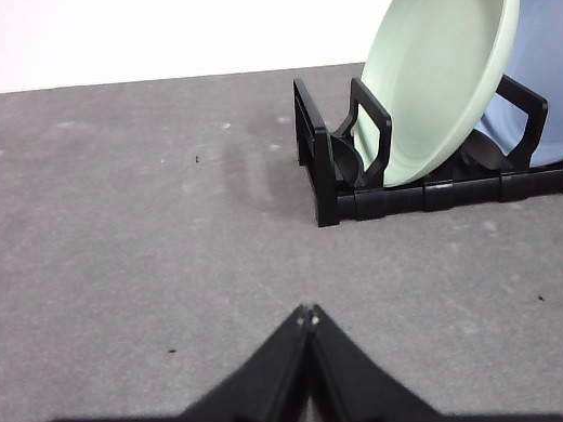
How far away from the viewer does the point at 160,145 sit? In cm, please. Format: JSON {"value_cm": 52.0}
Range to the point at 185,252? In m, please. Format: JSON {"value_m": 0.354}
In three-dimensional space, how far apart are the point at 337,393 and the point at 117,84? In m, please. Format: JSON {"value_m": 0.696}
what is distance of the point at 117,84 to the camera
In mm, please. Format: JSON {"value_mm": 705}
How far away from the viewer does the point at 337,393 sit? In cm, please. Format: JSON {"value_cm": 8.4}
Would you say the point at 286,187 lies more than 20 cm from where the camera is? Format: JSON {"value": true}
